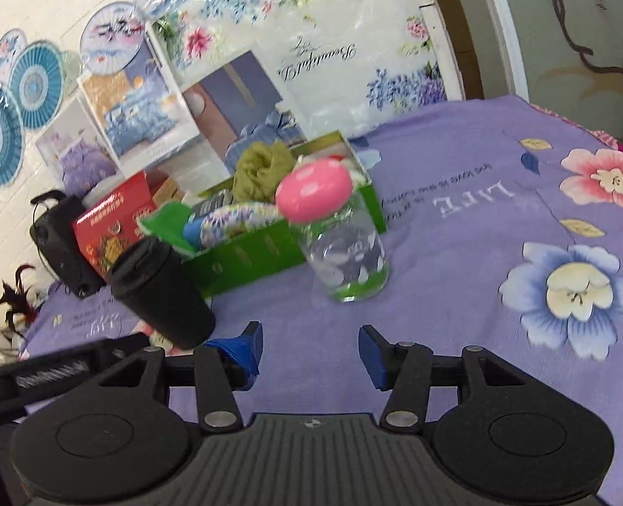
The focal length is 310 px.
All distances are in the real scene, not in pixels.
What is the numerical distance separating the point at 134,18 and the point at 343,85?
0.44 metres

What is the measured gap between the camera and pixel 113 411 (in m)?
0.05

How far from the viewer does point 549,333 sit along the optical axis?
168mm

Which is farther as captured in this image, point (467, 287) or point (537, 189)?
point (537, 189)

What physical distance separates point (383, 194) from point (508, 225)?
177mm

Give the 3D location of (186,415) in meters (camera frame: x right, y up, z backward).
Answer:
(-0.111, -0.144, -0.231)

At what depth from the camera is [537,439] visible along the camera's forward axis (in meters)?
0.04

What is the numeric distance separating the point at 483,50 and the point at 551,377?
5.377 ft

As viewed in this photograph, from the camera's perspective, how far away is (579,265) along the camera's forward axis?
0.628 feet

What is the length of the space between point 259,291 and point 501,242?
272 millimetres

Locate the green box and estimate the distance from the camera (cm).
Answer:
(250, 253), 35.4 cm

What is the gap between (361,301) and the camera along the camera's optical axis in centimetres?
28.7

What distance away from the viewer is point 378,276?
11.15 inches

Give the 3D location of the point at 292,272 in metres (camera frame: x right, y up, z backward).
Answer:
(-0.023, -0.023, -0.367)

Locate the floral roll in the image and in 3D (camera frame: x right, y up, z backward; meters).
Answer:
[234, 219], at (-0.082, 0.035, -0.320)

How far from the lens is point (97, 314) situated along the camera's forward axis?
0.49 m

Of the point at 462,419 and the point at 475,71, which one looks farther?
the point at 475,71

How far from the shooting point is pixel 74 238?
531 millimetres

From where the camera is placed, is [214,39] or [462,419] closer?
[462,419]
